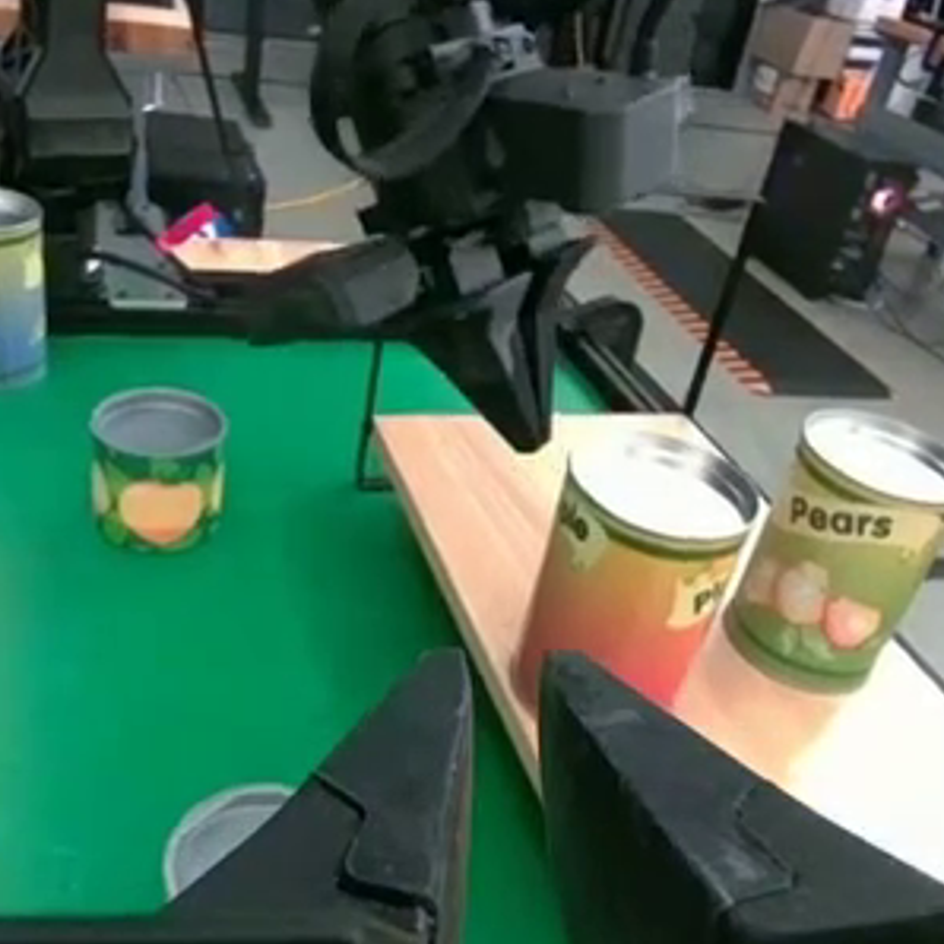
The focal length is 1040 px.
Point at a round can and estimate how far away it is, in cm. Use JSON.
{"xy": [882, 486], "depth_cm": 38.0}
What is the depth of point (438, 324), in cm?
37.1
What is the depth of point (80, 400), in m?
0.62
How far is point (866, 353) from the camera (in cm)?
320.9
